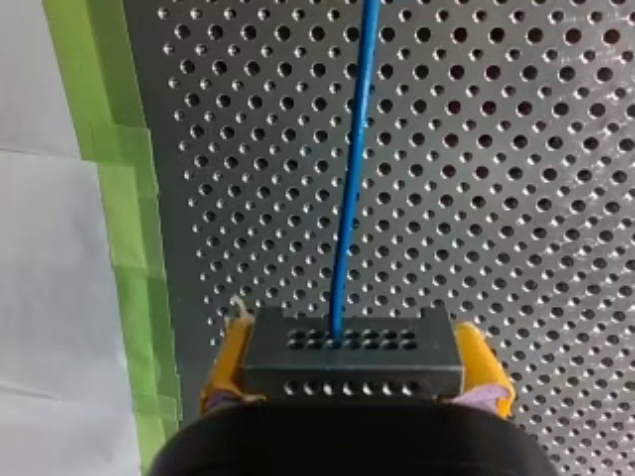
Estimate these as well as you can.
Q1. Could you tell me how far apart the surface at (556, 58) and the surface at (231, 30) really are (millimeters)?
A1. 185

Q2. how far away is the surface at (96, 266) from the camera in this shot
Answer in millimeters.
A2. 459

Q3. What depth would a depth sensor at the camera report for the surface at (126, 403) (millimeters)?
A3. 525

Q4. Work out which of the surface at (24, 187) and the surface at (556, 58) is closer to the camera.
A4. surface at (556, 58)

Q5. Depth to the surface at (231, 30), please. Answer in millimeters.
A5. 354

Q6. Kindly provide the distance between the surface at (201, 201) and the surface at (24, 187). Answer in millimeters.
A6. 131

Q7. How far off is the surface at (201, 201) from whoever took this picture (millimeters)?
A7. 412

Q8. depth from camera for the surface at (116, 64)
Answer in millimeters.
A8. 378

